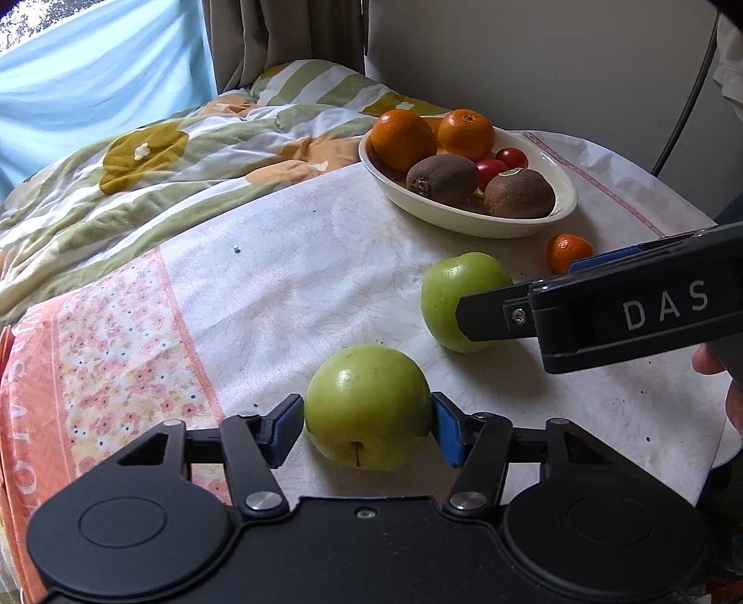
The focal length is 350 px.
How far away from the viewer does the striped quilt at column 109, row 202 sit? Report lengths in centimetres. Don't use digits.
Fifty-eight centimetres
Measured side to side, is the green apple at column 367, row 401 larger than 10 centimetres? Return a boolean.
False
How far is the kiwi at column 519, row 192 from where the picture was taken? Report lengths in centimetres. Don't use digits.
Twenty-three centimetres
